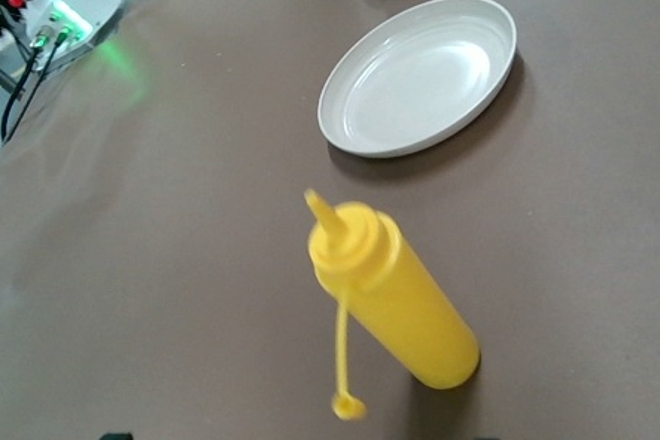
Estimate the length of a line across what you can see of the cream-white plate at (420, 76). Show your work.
True size ~ 19.5 cm
Opposite edges: (321, 126), (514, 29)
Size in pixels = sqrt((514 - 321)**2 + (126 - 29)**2) = 216 px
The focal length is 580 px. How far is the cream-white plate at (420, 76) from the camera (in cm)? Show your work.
Distance = focal length * true size / size in pixels = 580 * 19.5 / 216 = 52.4 cm
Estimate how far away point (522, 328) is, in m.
0.367
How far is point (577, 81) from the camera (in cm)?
45.9
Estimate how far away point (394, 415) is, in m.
0.377
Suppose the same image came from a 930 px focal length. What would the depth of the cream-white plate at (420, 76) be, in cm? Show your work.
Distance = focal length * true size / size in pixels = 930 * 19.5 / 216 = 84.0 cm
